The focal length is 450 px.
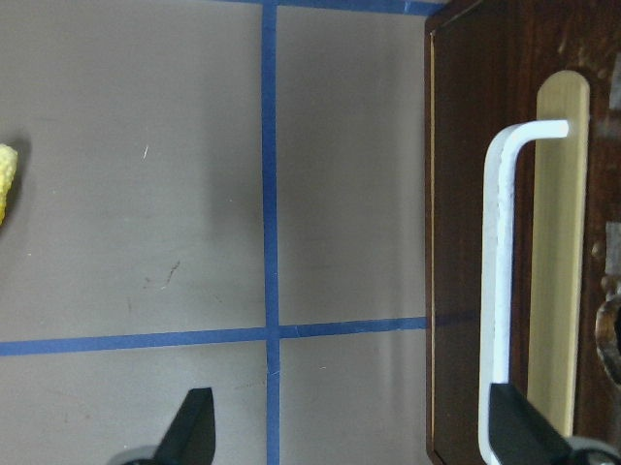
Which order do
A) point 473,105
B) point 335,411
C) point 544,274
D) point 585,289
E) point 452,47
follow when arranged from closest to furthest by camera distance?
point 585,289, point 544,274, point 473,105, point 452,47, point 335,411

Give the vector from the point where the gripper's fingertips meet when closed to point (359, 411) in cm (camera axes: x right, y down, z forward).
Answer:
(2.5, 8.5, 20.1)

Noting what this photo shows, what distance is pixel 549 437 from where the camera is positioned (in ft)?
0.365

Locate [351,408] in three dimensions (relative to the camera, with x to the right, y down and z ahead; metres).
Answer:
(0.031, 0.139, 0.359)

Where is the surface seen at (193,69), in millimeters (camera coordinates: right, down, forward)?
(-81, -112, 305)

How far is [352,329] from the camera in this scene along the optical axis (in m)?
0.351

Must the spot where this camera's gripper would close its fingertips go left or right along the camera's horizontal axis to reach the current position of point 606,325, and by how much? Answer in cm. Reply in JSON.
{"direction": "right", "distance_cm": 10.3}

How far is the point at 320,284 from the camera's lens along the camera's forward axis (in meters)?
0.341

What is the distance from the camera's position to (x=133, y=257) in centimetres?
31.3

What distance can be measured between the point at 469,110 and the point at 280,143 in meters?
0.128

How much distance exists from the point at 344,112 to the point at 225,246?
5.12 inches

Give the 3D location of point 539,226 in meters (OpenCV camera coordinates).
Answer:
(0.104, -0.004, 0.208)

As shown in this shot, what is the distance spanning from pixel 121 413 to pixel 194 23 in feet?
0.913

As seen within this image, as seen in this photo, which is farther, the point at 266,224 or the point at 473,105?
the point at 266,224

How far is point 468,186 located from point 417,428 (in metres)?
0.211

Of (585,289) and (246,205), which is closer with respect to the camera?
(585,289)

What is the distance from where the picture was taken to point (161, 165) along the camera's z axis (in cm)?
30.8

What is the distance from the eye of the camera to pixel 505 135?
0.189m

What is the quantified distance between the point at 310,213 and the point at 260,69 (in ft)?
0.353

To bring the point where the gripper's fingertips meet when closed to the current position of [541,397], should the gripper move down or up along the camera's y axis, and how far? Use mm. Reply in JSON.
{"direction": "down", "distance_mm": 20}

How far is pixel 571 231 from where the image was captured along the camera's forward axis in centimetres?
18.8

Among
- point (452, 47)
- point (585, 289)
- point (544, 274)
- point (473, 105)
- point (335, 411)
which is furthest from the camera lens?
point (335, 411)

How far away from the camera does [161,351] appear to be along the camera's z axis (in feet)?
1.066

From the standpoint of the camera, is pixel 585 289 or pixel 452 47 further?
pixel 452 47

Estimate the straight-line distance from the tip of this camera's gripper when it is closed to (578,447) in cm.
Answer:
10.8

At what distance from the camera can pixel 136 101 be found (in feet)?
0.985
